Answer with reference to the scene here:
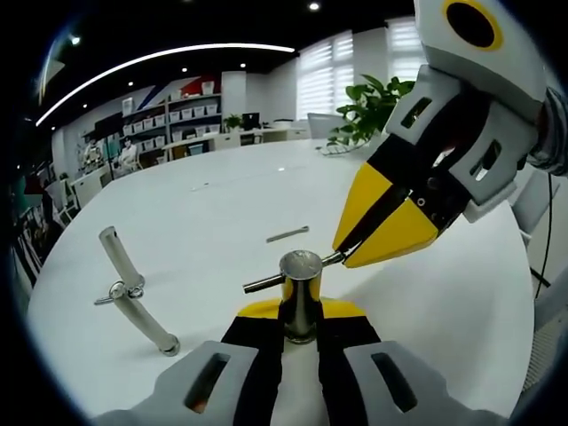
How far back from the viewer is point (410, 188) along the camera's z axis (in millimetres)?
80

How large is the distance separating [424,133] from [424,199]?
1.37 inches

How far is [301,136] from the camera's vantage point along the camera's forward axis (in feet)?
9.935

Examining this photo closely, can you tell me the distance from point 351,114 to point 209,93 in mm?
4747

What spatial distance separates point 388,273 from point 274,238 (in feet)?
0.406

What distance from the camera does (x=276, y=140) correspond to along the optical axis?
315.4 centimetres

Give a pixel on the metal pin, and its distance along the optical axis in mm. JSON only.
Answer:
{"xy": [299, 277], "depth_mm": 79}

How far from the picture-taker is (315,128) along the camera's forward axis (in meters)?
1.217

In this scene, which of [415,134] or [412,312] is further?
[412,312]

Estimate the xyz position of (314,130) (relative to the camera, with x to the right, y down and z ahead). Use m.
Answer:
(0.131, -0.613, 1.220)

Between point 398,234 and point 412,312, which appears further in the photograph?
point 412,312

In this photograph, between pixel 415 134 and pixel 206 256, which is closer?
pixel 415 134

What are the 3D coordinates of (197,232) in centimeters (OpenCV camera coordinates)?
(-12.5, 2.0, 21.6)

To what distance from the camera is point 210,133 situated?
3180 mm

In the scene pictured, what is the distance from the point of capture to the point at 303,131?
118.76 inches

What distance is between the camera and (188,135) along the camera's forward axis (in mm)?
3890

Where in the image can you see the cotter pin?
[263, 282]

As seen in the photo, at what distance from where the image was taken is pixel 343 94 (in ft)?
8.664

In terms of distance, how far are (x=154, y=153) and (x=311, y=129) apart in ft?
14.872
